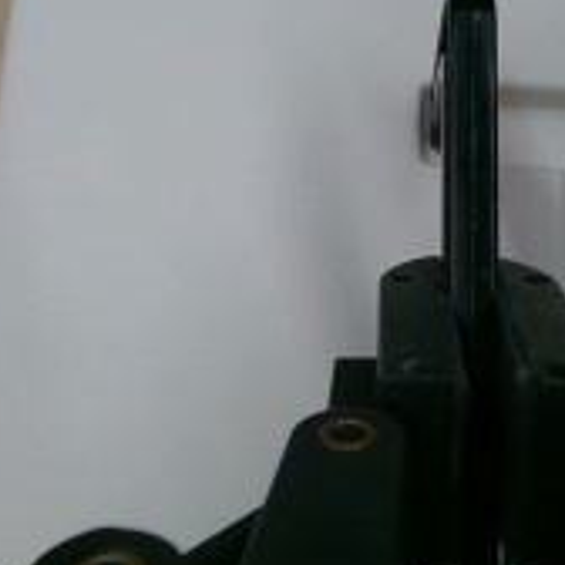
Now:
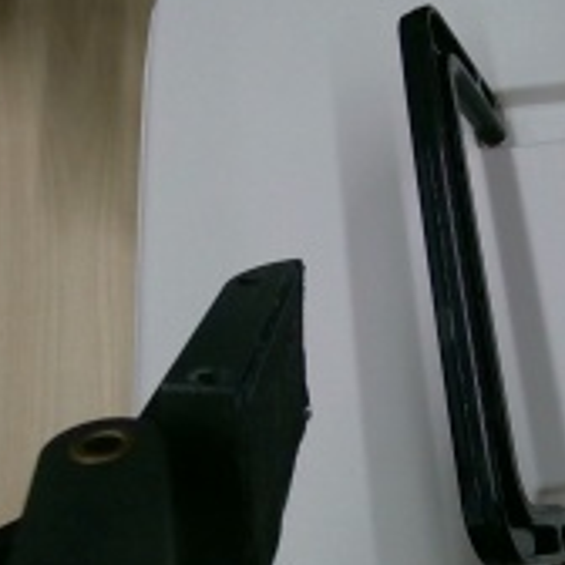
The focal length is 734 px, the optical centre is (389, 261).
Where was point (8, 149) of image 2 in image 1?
out of view
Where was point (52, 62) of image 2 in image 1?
out of view
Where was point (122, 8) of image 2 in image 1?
out of view
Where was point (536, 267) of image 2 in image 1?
out of view
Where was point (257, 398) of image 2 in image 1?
on the gripper
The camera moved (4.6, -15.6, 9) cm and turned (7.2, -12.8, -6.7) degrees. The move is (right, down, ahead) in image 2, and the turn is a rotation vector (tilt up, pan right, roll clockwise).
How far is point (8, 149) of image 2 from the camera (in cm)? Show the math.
In image 1: out of view, so can't triangulate
Depth by eye: about 36.0 cm
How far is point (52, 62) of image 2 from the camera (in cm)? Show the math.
In image 1: out of view, so can't triangulate
Depth by eye: about 38.0 cm
